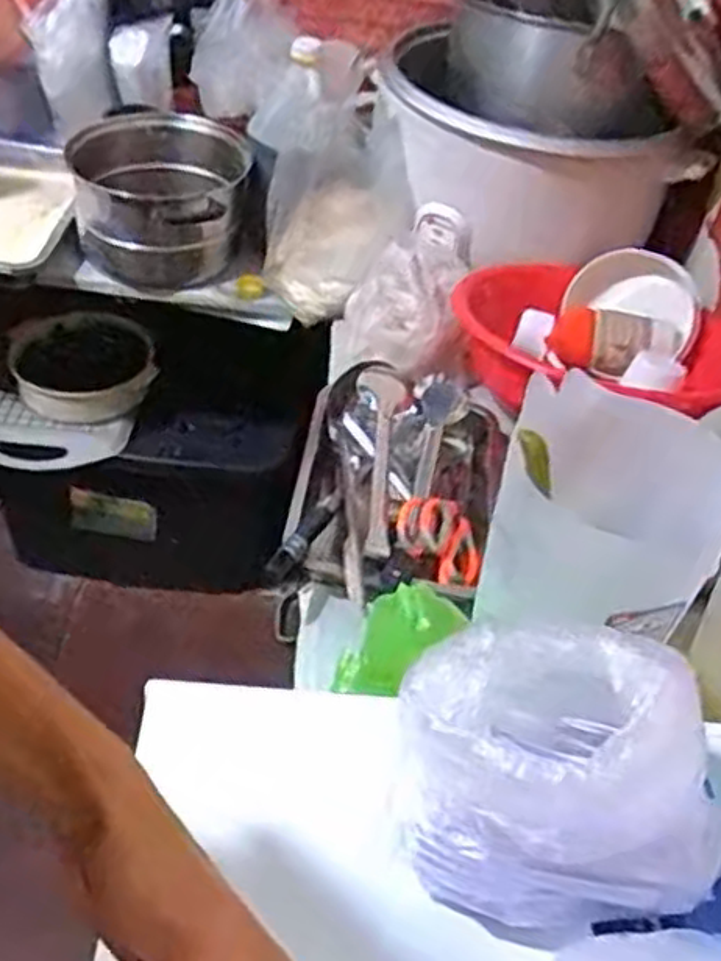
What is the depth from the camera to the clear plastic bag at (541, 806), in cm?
51.3
